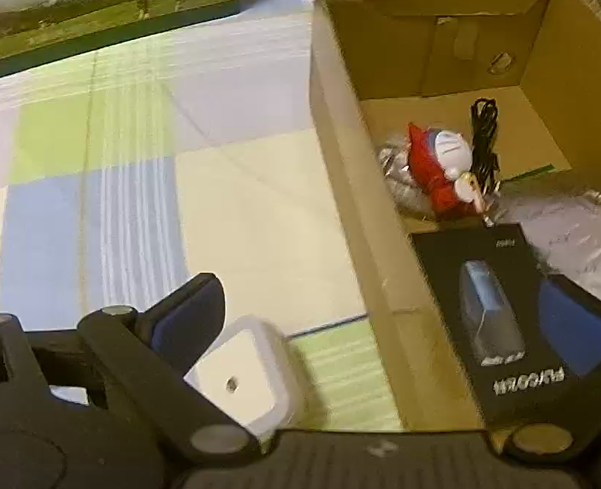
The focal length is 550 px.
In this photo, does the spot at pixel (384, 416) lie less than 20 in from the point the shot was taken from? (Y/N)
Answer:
Y.
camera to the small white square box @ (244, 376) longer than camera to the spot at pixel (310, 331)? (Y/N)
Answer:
N.
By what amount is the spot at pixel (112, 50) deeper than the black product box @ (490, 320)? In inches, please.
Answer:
8 in.
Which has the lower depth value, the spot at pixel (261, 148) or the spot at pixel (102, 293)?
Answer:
The spot at pixel (102, 293).
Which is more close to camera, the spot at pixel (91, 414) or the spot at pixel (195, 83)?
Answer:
The spot at pixel (91, 414).
